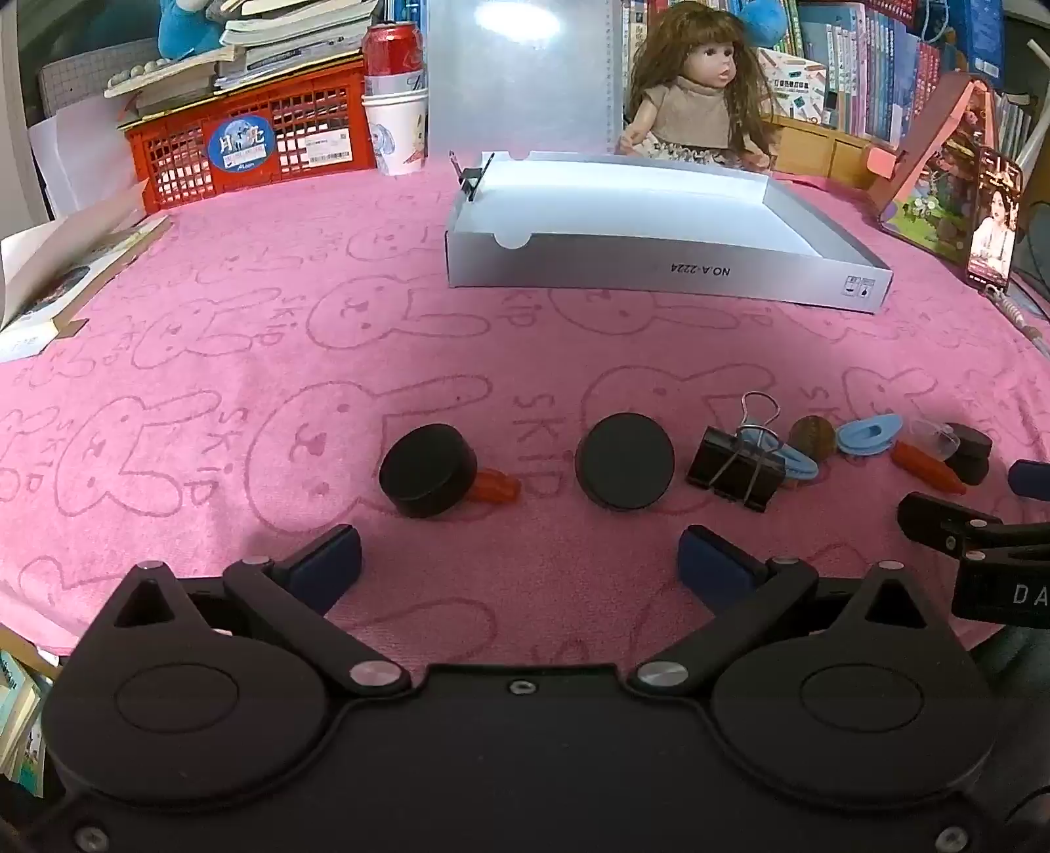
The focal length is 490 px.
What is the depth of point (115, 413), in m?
0.201
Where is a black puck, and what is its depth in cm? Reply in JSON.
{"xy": [428, 478], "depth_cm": 15.9}
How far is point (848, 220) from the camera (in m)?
0.451
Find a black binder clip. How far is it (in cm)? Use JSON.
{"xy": [737, 468], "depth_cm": 15.8}
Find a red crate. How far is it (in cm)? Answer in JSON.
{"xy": [250, 142], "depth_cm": 49.2}
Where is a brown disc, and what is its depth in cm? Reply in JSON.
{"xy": [812, 437], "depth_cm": 17.3}
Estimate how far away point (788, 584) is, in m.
0.079
